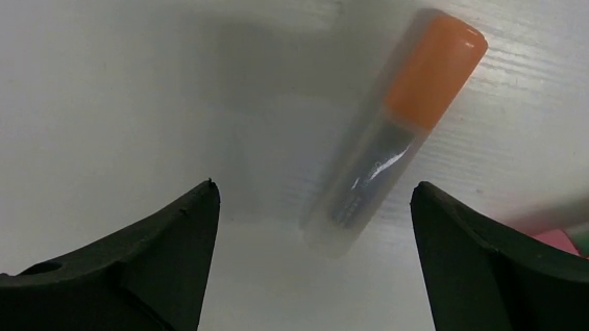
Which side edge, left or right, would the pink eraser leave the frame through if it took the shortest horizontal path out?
Right
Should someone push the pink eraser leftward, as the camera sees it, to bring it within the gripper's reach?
Yes
